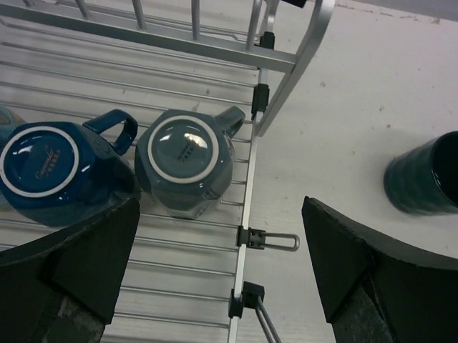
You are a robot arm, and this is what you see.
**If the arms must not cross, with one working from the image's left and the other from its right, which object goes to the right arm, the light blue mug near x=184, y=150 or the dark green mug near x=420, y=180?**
the dark green mug

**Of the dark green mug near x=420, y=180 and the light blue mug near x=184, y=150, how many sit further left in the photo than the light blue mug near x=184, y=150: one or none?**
none

